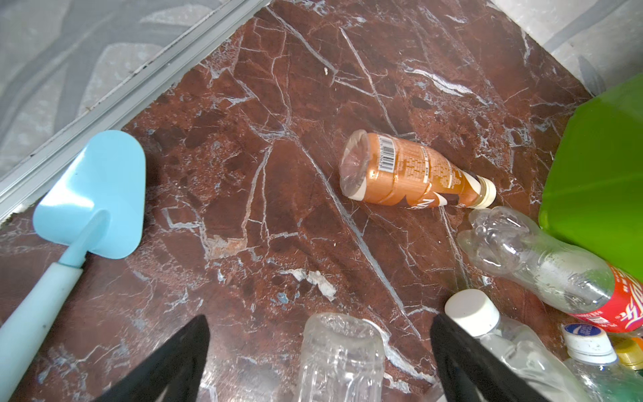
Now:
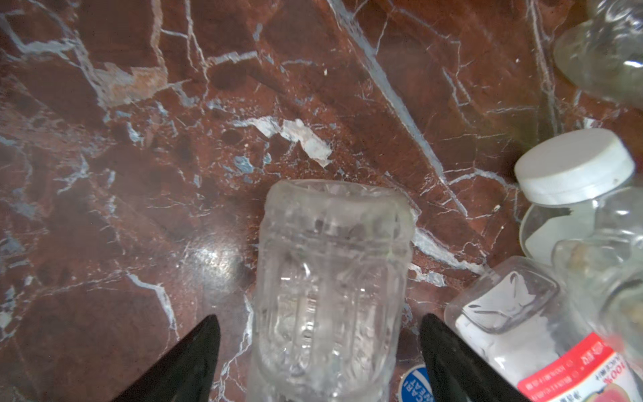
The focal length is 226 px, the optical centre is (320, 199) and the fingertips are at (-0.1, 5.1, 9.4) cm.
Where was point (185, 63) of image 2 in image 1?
[258, 236]
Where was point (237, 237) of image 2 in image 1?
[272, 349]
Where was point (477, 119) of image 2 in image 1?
[421, 274]
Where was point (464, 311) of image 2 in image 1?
out of view
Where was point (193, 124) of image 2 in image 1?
[256, 272]
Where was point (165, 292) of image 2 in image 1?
[216, 391]
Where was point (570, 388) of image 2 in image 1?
out of view
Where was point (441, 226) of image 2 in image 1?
[404, 345]
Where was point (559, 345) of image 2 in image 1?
out of view
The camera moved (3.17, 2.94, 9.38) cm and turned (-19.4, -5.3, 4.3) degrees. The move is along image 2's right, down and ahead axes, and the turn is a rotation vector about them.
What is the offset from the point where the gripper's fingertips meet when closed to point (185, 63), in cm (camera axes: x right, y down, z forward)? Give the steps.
Match in image 1: (258, 236)
Lens distortion: small, but non-square pixels can throw off triangulation
Estimated depth ≈ 11.5 cm
Right of the camera ≈ -6.9 cm
Down from the camera ≈ -6.5 cm
From the fingertips = (right, down, depth) - fingertips = (-6.9, -6.5, 11.5) - (-0.1, 5.1, 9.4) = (-6.8, -11.6, 2.1) cm
Would closing now pinch that exact spot? no
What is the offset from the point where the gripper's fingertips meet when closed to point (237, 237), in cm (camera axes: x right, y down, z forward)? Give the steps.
Match in image 1: (272, 349)
Lens distortion: small
With the camera's turn undone = (272, 349) rotated by (19.4, 5.3, -4.3) degrees = (306, 257)
Shift in x = 306 - 237 = 69 px
Pixels from centre = 306 - 320 = -14 px
Depth = (focal length * move right - pixels from centre * move ahead) / shift = (226 * 3.17 - (-14) * 9.38) / 69 = (716.42 - (-131.32)) / 69 = 847.74 / 69 = 12.3 cm
Right of the camera ≈ -4.5 cm
Down from the camera ≈ 1.9 cm
From the fingertips = (right, down, depth) - fingertips = (-4.5, 1.9, 12.3) - (-0.1, 5.1, 9.4) = (-4.4, -3.2, 2.9) cm
Would closing now pinch that exact spot? no
